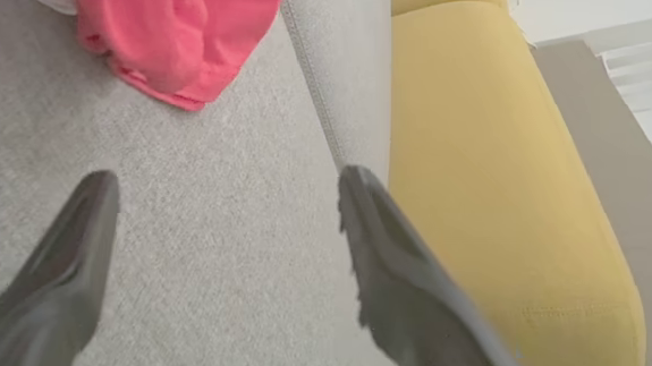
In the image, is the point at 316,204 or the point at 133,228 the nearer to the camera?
the point at 133,228

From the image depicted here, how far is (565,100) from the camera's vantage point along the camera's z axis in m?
1.691

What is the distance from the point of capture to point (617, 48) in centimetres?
197.4

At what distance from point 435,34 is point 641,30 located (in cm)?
83.6

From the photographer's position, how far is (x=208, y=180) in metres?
0.237

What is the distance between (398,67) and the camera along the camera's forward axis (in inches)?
56.09

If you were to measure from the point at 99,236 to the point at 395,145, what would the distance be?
108.8cm

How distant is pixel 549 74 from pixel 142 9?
186.3 cm

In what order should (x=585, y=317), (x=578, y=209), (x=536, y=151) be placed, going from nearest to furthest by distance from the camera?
1. (x=585, y=317)
2. (x=578, y=209)
3. (x=536, y=151)

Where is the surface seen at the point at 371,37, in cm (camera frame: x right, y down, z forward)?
(7.0, -23.0, 88.7)

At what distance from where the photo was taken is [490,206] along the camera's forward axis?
3.150ft

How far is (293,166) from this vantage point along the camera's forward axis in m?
0.350

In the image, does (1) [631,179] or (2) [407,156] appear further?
(1) [631,179]

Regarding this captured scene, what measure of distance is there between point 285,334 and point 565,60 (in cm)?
180.8

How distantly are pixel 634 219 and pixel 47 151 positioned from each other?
1.338 meters

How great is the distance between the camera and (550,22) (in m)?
2.084

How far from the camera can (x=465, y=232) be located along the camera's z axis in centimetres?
92.8

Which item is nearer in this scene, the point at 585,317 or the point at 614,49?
the point at 585,317

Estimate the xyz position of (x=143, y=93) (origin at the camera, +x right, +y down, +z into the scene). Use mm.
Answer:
(-68, -33, 198)

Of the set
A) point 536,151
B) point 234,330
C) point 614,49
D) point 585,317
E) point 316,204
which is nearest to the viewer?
point 234,330

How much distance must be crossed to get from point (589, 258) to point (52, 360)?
88.1cm

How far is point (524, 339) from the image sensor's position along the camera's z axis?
0.818m

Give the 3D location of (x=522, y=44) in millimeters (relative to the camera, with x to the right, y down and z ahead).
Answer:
(492, -355, 1488)
